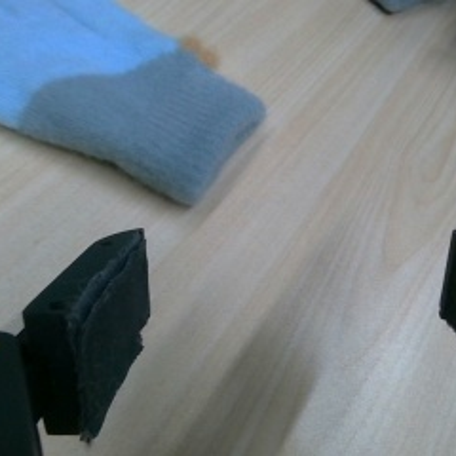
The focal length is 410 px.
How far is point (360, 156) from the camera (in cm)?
17.9
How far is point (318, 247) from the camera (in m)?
0.152
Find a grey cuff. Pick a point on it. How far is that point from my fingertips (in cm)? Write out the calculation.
Where the fingertips would meet: pixel (295, 255), depth ≈ 11.4 cm
Grey cuff: pixel (160, 118), depth ≈ 14.3 cm
Forward = object depth - fingertip depth = 14.3 - 11.4 = 2.9 cm
Right of the fingertips ≈ -4.4 cm
Down from the fingertips ≈ -4.5 cm
Total distance = sqrt(forward^2 + right^2 + down^2) = sqrt(2.9^2 + (-4.4)^2 + (-4.5)^2) = 6.9 cm
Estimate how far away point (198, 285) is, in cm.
13.4
